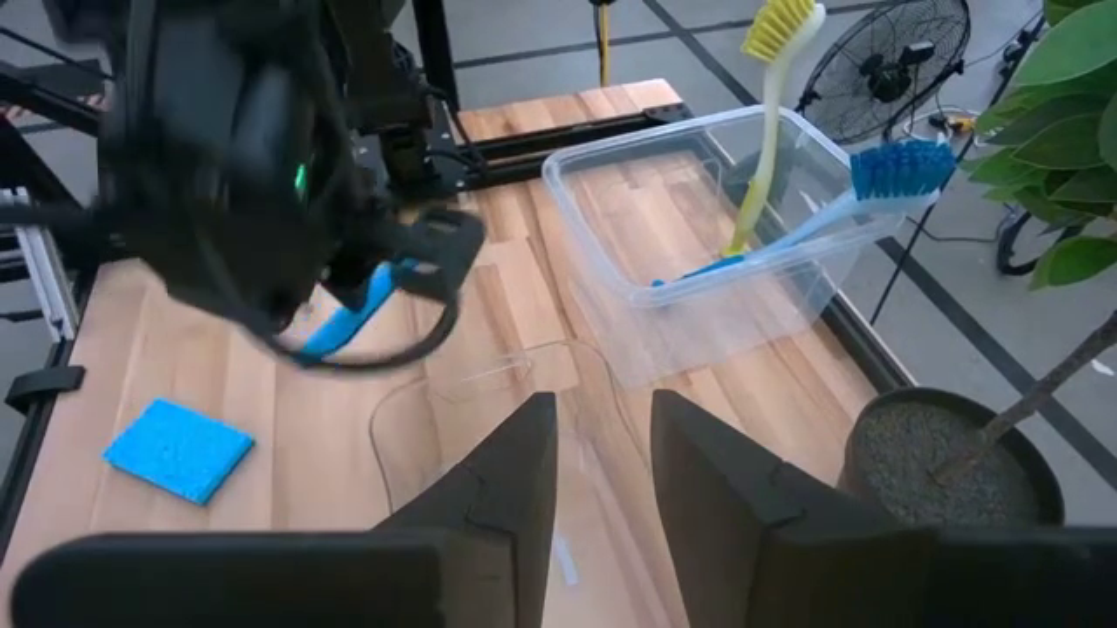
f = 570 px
Considering only the image's vertical axis, the way the small bin at (657, 192) lies from the blue sponge is up.
To place the small bin at (657, 192) at the blue sponge, the robot would have to move it horizontally to the left in the image.
Against the blue sponge, in depth from the camera, the small bin at (657, 192) is farther.
